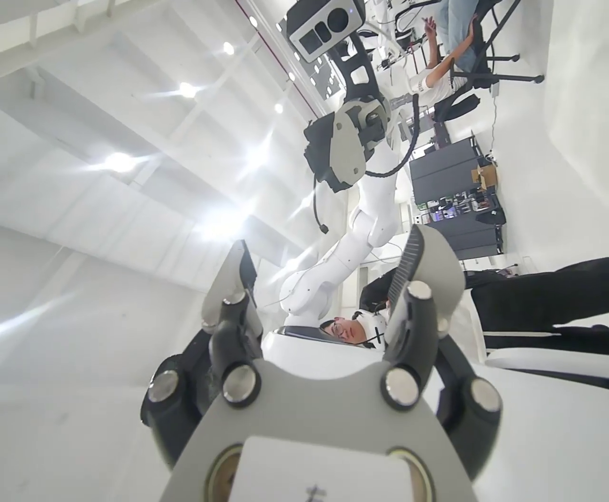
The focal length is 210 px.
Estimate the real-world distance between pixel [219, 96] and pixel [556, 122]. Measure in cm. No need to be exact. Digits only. 531
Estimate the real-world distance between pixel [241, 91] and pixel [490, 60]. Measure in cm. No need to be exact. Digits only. 446
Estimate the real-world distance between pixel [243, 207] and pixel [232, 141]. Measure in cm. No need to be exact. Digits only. 137
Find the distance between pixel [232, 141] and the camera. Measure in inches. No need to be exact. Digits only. 171
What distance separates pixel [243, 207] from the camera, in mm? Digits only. 4351
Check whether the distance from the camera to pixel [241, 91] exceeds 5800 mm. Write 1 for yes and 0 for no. 0
